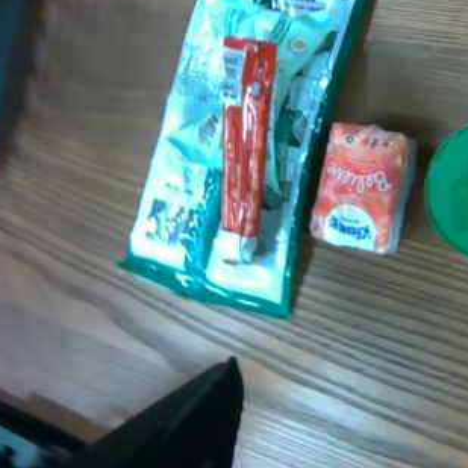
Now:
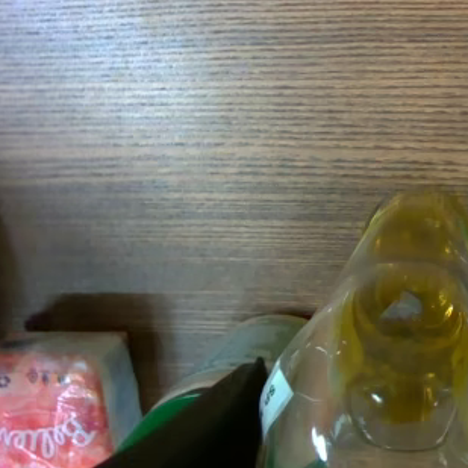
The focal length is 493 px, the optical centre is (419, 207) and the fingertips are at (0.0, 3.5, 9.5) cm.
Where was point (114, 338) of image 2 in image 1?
[413, 140]
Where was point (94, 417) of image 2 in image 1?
[395, 174]
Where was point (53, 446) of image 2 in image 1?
[364, 186]
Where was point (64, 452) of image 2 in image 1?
[369, 192]
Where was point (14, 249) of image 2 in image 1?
[367, 77]
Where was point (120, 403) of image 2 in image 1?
[405, 179]
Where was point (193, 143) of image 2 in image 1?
out of view
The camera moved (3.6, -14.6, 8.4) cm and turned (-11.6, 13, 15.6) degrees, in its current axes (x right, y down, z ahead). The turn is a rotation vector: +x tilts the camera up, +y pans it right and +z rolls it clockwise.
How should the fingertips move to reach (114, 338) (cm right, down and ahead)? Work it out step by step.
Match in image 1: (413, 140)
Lens distortion: small
Corrected for the turn = (413, 140) rotated by (11.6, -13, -15.6) degrees = (263, 51)
Parallax in y = 51 − 338 = -287 px
Pixels from centre = 51 − 207 = -156 px
Depth = (focal length × move down − pixels from centre × move ahead) ÷ parallax = (493 × (-14.6) − (-156) × 8.4) ÷ (-287) = (-7197.8 − (-1310.4)) ÷ (-287) = -5887.4 ÷ (-287) = 20.5 cm
Right of the camera = (x − centre x) × depth ÷ focal length = (114 − 419) × 20.5 ÷ 493 = -12.7 cm
Down from the camera = (y − centre y) × depth ÷ focal length = (338 − 207) × 20.5 ÷ 493 = 5.4 cm
From the fingertips = (right, down, depth) − fingertips = (-12.7, 5.4, 20.5) − (0.0, 3.5, 9.5) = (-12.7, 1.9, 11.0) cm
Would closing now pinch that exact spot? no
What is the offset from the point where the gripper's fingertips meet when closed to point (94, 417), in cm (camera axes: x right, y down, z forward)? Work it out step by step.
Match in image 1: (395, 174)
Lens distortion: small
Corrected for the turn = (395, 174) rotated by (11.6, -13, -15.6) degrees = (255, 93)
Parallax in y = 93 − 417 = -324 px
Pixels from centre = 93 − 207 = -114 px
Depth = (focal length × move down − pixels from centre × move ahead) ÷ parallax = (493 × (-14.6) − (-114) × 8.4) ÷ (-324) = (-7197.8 − (-957.6)) ÷ (-324) = -6240.2 ÷ (-324) = 19.3 cm
Right of the camera ≈ -12.9 cm
Down from the camera ≈ 8.3 cm
From the fingertips = (right, down, depth) − fingertips = (-12.9, 8.3, 19.3) − (0.0, 3.5, 9.5) = (-12.9, 4.8, 9.8) cm
Would closing now pinch that exact spot? no
